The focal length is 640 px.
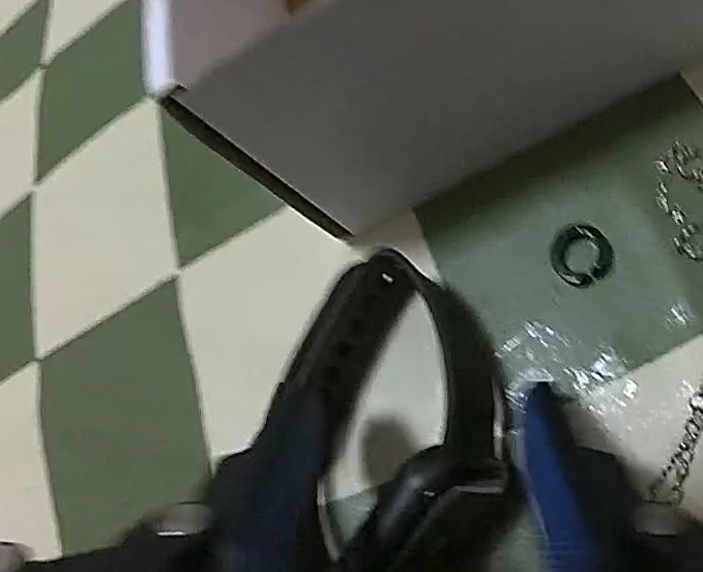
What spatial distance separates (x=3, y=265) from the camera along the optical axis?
23.9 cm

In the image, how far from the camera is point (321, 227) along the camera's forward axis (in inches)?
6.06

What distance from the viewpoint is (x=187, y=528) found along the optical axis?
78 mm

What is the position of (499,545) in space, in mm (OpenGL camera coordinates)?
(30, -55, -123)

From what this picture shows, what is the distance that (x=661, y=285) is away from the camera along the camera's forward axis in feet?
0.399

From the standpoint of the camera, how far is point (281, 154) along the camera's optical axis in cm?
12.6

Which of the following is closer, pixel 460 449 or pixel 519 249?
pixel 460 449

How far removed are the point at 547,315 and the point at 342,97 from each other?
0.063 meters

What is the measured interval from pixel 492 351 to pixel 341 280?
37 mm

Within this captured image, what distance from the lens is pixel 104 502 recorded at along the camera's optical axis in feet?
0.579

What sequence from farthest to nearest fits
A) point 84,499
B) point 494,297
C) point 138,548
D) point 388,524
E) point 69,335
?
point 69,335
point 84,499
point 494,297
point 388,524
point 138,548

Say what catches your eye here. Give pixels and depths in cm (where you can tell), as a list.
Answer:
- cardboard box [516,27]: 10.8 cm
- black smartwatch [402,441]

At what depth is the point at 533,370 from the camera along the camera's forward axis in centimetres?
13.0

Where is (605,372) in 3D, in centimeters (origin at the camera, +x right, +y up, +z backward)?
(5.2, -1.9, -12.3)

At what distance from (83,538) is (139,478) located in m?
0.033

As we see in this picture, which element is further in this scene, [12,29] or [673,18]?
[12,29]

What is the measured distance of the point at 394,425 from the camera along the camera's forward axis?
14.1 cm

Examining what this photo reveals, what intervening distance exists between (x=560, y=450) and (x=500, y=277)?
5.4 centimetres
